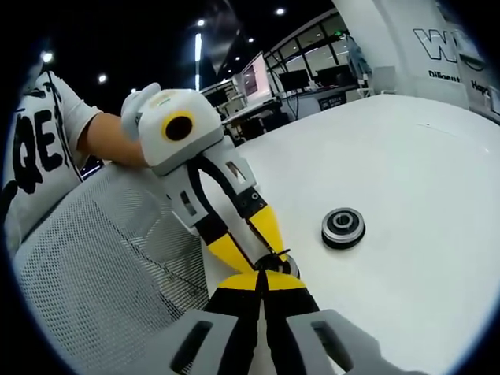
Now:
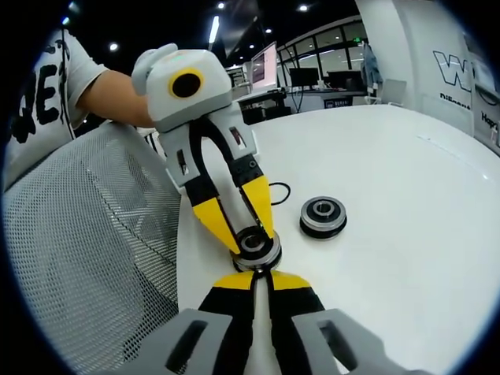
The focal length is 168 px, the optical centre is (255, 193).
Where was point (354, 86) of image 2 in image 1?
[345, 80]
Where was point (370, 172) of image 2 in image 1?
[378, 173]
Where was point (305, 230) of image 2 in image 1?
[327, 243]
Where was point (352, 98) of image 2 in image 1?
[345, 94]
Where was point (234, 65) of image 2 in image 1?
[224, 80]
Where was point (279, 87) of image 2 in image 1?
[274, 97]
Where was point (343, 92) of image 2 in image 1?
[336, 89]
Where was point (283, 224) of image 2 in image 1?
[304, 241]
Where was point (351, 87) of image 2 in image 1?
[342, 83]
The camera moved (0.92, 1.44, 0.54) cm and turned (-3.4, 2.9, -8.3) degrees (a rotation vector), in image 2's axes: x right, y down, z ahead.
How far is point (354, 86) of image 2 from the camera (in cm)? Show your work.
Match in image 1: (345, 80)
Lens distortion: too large to triangulate
Depth by eye ≈ 165.8 cm
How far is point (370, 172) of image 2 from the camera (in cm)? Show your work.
Match in image 1: (378, 173)
Lens distortion: too large to triangulate
Depth by eye ≈ 19.7 cm
